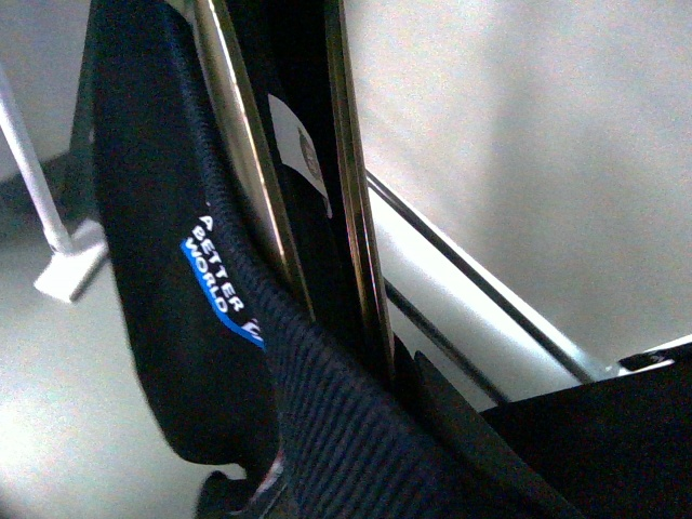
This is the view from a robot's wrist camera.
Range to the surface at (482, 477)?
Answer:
62 millimeters
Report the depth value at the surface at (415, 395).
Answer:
78 millimeters
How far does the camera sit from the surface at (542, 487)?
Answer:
59 millimeters
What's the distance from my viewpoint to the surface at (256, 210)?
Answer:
73 millimeters
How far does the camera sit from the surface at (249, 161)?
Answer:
75 millimeters
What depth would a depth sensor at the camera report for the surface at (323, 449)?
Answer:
66 millimeters
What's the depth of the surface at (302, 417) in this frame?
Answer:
68 millimeters
